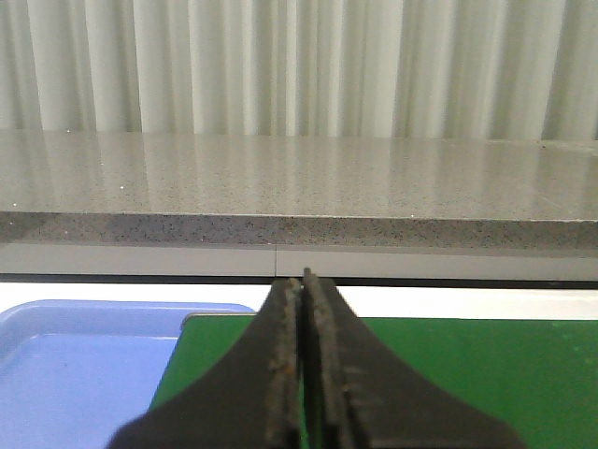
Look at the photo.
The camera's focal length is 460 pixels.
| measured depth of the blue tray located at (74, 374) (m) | 0.42 |
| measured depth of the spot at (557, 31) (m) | 0.98 |
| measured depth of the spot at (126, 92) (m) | 1.06 |
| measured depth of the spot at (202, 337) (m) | 0.36 |
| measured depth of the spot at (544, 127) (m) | 1.04 |
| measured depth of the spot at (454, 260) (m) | 0.60 |
